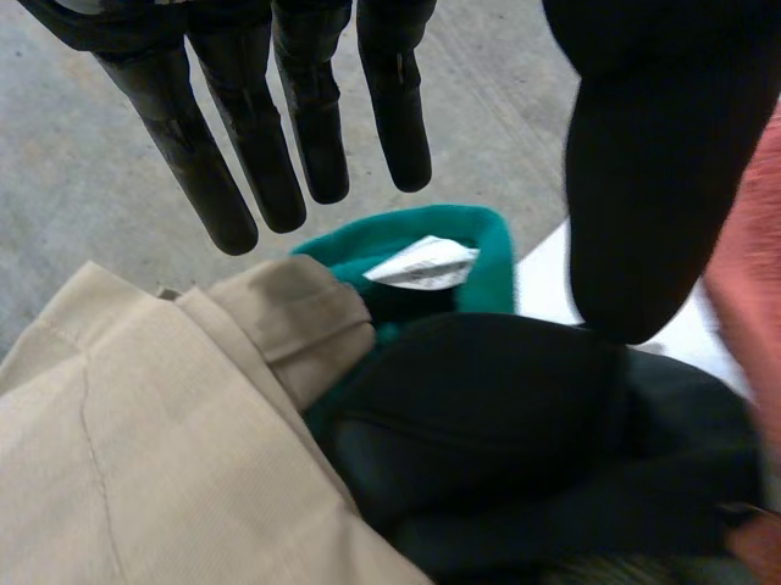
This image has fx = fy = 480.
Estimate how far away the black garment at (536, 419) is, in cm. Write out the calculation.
Actual span ~ 6.4 cm
Edge pixels: (527, 320), (550, 559)
Apparent span = sqrt((550 - 527)**2 + (559 - 320)**2) = 240 px
Distance = focal length * actual span / apparent span = 480 * 6.4 / 240 = 12.8 cm
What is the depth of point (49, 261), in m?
0.482
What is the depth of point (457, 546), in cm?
12.6
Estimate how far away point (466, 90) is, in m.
0.505
